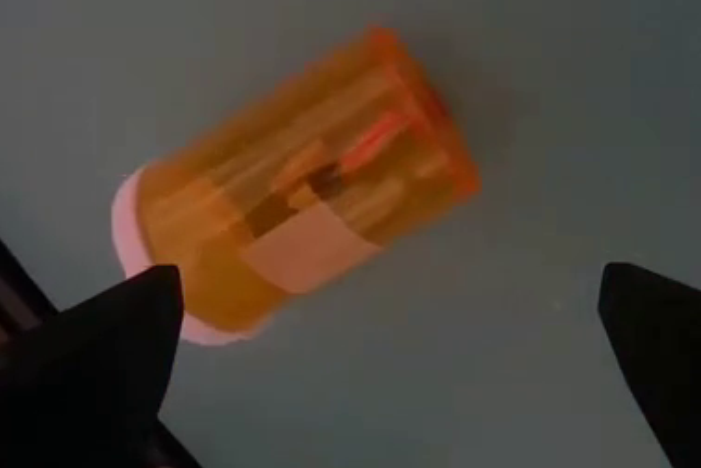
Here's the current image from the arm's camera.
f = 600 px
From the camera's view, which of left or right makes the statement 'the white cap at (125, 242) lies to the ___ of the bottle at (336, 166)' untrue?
right
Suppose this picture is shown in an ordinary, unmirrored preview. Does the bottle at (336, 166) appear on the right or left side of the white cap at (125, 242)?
right
